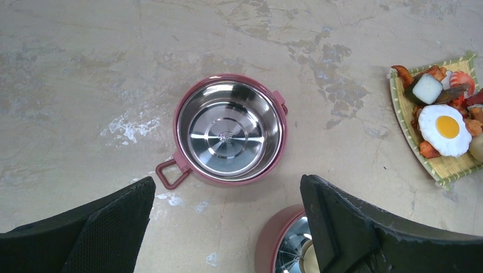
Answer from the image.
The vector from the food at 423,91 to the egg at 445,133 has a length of 77 millimetres.
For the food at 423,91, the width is 48 millimetres.
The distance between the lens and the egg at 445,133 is 394 millimetres.
